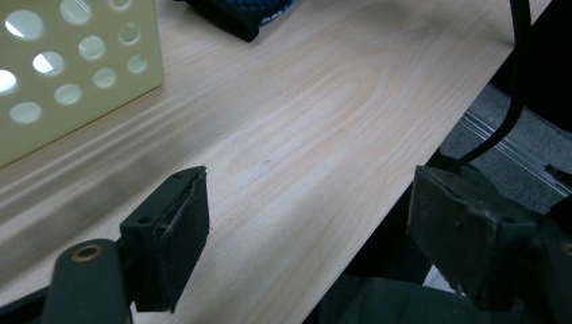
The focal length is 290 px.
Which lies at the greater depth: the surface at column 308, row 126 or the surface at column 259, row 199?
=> The surface at column 308, row 126.
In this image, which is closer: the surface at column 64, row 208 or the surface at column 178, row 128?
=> The surface at column 64, row 208.
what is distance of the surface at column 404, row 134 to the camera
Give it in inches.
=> Approx. 6.7 inches.
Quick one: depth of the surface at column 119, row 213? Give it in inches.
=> Approx. 4.6 inches.
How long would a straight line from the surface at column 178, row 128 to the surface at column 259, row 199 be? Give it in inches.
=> Approx. 2.1 inches.
